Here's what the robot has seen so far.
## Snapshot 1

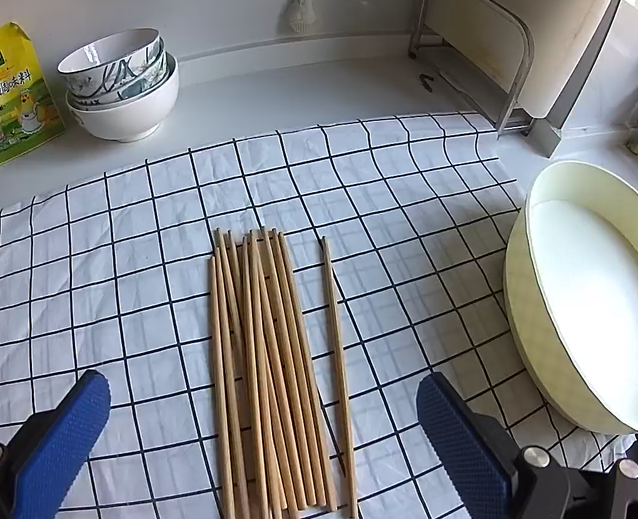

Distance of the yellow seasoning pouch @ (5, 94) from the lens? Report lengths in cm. approx. 32.8cm
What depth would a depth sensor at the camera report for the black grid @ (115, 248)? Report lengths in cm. approx. 32.3cm
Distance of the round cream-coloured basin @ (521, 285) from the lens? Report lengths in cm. approx. 28.4cm
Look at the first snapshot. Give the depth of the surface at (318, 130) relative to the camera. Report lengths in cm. approx. 39.1cm
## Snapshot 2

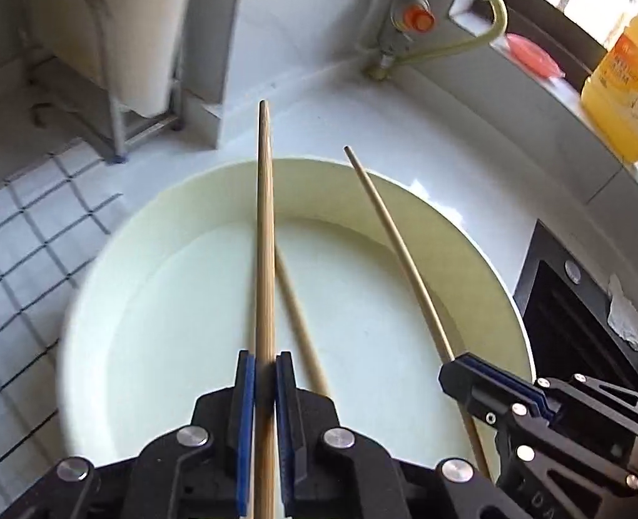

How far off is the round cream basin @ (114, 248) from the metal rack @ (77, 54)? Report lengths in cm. approx. 20.6cm
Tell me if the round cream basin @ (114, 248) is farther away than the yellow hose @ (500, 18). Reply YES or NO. NO
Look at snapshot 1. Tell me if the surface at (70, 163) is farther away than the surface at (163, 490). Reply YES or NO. YES
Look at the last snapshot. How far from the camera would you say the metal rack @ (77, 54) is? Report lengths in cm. approx. 24.8cm
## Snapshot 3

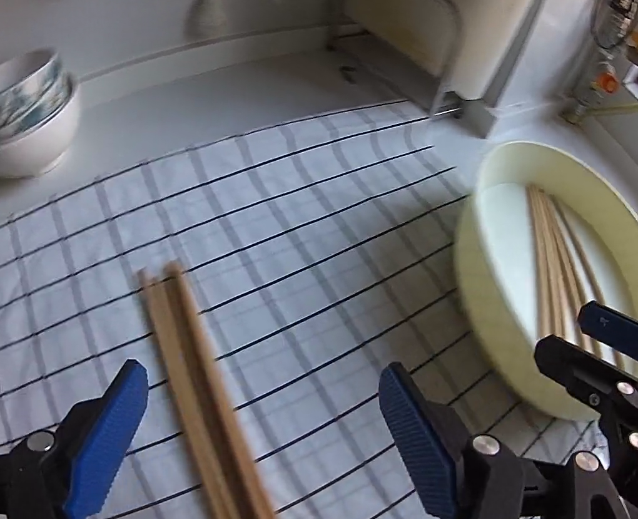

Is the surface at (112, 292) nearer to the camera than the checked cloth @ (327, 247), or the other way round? the surface at (112, 292)
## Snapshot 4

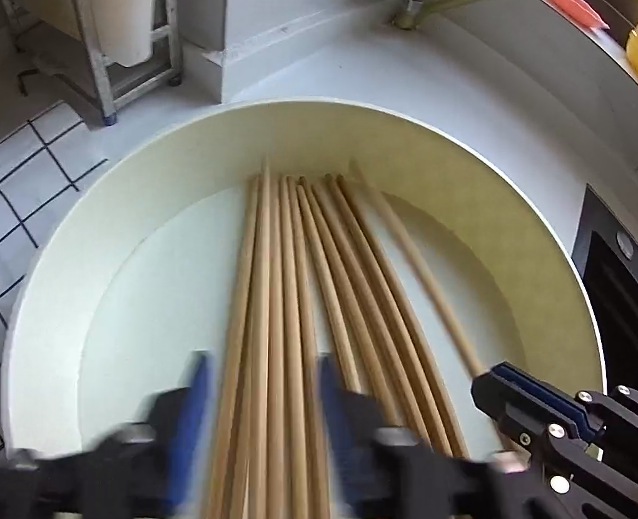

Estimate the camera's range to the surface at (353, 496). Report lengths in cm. approx. 7.1cm
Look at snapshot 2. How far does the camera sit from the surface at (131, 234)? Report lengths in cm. approx. 20.0cm
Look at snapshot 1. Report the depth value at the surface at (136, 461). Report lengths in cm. approx. 23.1cm
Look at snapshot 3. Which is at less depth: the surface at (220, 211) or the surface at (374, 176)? the surface at (220, 211)
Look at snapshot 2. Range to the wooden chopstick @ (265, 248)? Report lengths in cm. approx. 14.4cm
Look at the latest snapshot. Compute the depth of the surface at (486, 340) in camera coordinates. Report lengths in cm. approx. 22.1cm
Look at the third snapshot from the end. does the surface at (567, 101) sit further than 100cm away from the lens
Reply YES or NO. NO
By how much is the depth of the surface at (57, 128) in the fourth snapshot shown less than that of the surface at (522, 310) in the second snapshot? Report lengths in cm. 15.9cm
